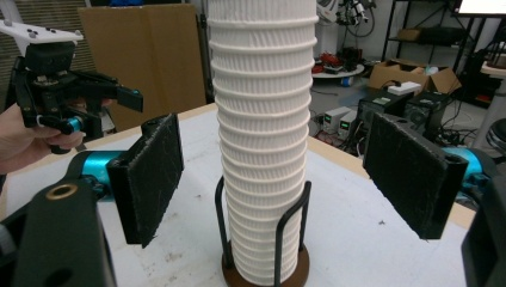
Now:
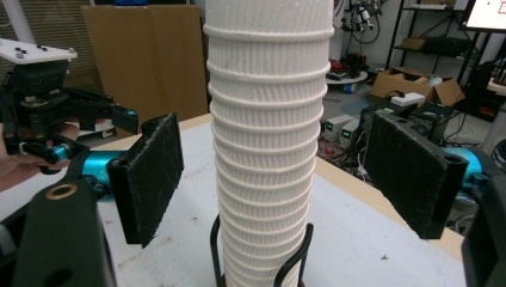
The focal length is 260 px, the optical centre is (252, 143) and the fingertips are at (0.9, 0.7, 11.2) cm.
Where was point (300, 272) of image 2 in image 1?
[300, 231]
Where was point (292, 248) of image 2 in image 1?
[292, 198]
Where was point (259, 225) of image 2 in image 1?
[260, 185]
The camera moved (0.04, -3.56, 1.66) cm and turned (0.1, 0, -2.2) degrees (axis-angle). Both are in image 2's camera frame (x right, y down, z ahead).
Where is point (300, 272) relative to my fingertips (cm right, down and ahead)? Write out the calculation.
Same point in image 1: (300, 231)
Lens distortion: small
With the camera's turn undone = (300, 231) rotated by (-0.1, 0, 2.2) degrees = (297, 233)
Shift in y = 233 - 272 = -39 px
Pixels from centre = 233 - 143 = 90 px
Depth = (focal length × move down - pixels from centre × move ahead) / shift = (260 × (-3.56) - 90 × 1.66) / (-39) = (-925.6 - 149.4) / (-39) = -1075 / (-39) = 27.6 cm
Right of the camera = (x - centre x) × depth / focal length = (300 - 252) × 27.6 / 260 = 5.1 cm
Down from the camera = (y - centre y) × depth / focal length = (272 - 143) × 27.6 / 260 = 13.7 cm
Offset = (right, down, depth) - fingertips = (5.1, 13.7, 27.6) - (0.9, 0.7, 11.2) = (4.2, 13.0, 16.4) cm
Would the fingertips close on that exact spot? no
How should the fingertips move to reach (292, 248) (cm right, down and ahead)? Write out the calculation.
Same point in image 1: (292, 198)
Lens distortion: small
With the camera's turn undone = (292, 198) rotated by (-0.1, 0, 2.2) degrees = (290, 200)
Shift in y = 200 - 248 = -48 px
Pixels from centre = 200 - 143 = 57 px
Depth = (focal length × move down - pixels from centre × move ahead) / shift = (260 × (-3.56) - 57 × 1.66) / (-48) = (-925.6 - 94.62) / (-48) = -1020.22 / (-48) = 21.3 cm
Right of the camera = (x - centre x) × depth / focal length = (292 - 252) × 21.3 / 260 = 3.3 cm
Down from the camera = (y - centre y) × depth / focal length = (248 - 143) × 21.3 / 260 = 8.6 cm
Offset = (right, down, depth) - fingertips = (3.3, 8.6, 21.3) - (0.9, 0.7, 11.2) = (2.4, 7.9, 10.1) cm
Would the fingertips close on that exact spot? no
